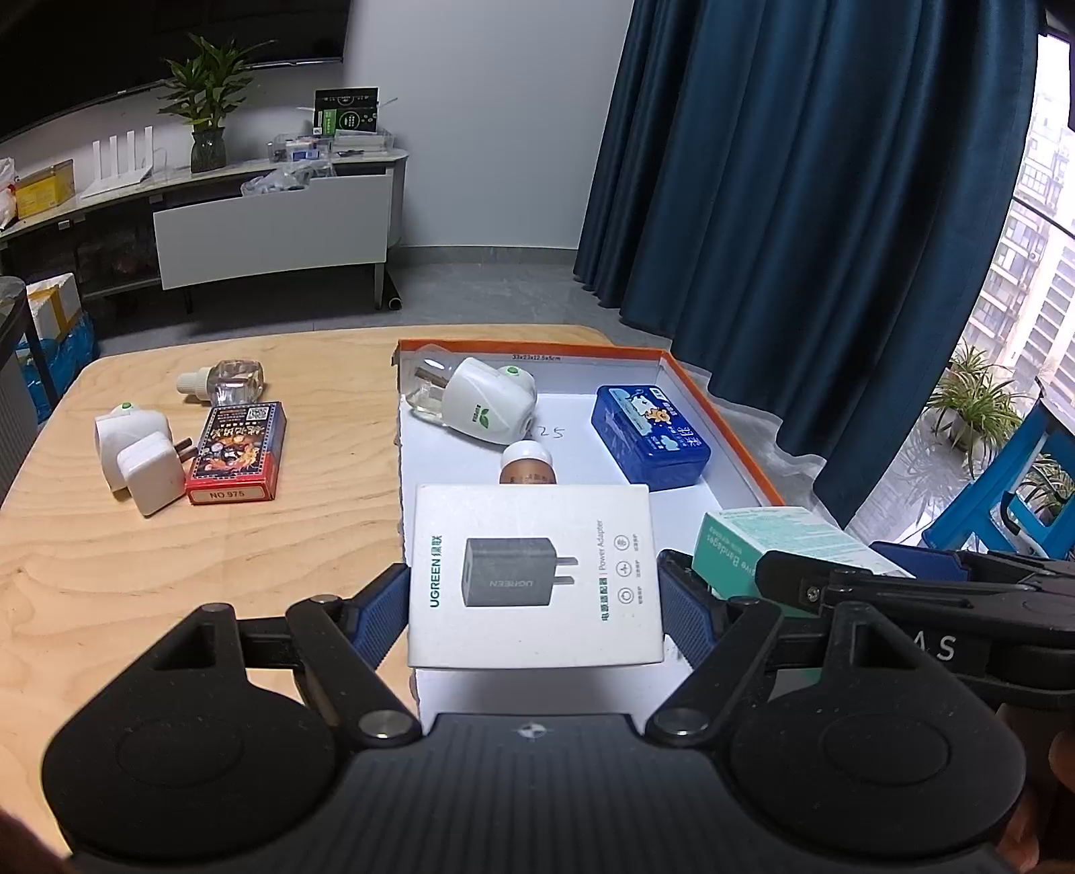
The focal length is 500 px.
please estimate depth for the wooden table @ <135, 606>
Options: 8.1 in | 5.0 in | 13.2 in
8.1 in
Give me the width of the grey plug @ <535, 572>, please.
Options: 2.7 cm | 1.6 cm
2.7 cm
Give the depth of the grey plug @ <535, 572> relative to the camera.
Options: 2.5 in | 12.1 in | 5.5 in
5.5 in
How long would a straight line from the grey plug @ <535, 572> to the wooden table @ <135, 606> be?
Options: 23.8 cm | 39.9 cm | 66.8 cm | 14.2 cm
23.8 cm
